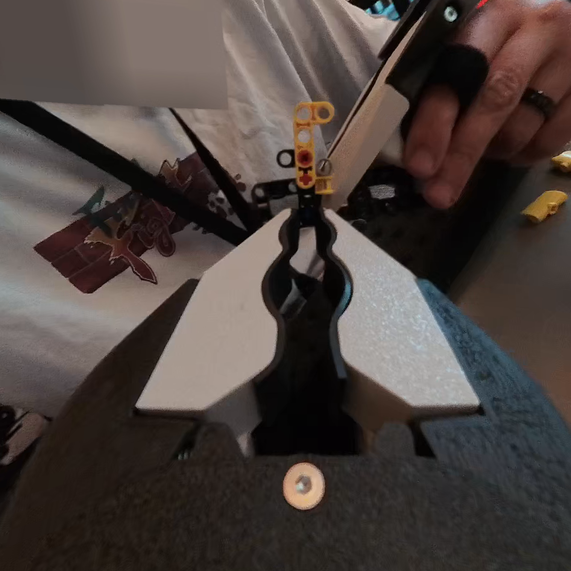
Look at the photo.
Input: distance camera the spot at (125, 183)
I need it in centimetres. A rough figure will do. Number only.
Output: 26
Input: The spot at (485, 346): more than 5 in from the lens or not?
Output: No.
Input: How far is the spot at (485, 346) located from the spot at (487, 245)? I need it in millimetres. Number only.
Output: 184
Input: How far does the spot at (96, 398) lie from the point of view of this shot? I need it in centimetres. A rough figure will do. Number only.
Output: 7
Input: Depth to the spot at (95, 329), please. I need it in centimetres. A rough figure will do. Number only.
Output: 25
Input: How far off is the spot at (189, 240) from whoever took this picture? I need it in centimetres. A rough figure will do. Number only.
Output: 29
